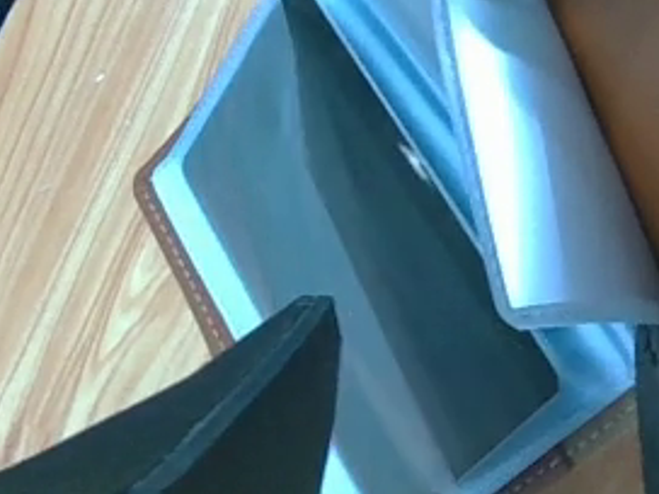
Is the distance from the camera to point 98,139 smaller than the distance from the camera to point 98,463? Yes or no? no
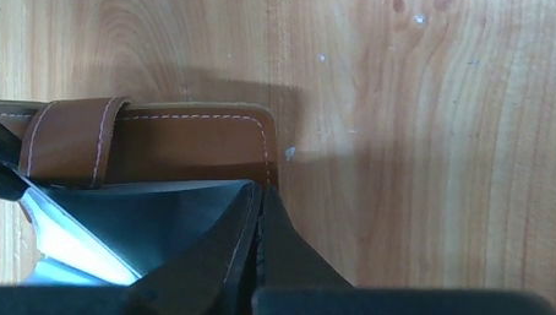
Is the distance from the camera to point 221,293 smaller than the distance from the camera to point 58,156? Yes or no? yes
